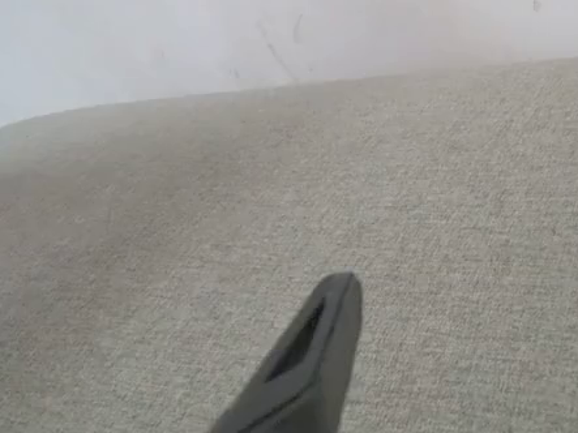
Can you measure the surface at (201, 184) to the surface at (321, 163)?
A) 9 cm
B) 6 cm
B) 6 cm
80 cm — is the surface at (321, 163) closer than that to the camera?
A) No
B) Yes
B) Yes
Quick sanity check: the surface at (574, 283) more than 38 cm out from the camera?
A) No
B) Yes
A) No
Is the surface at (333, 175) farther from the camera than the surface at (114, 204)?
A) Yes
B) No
B) No
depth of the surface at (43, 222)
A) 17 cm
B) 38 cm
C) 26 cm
B) 38 cm
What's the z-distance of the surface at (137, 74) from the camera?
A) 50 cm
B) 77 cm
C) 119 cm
B) 77 cm
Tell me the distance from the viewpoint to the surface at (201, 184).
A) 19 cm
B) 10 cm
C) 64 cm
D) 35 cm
D) 35 cm
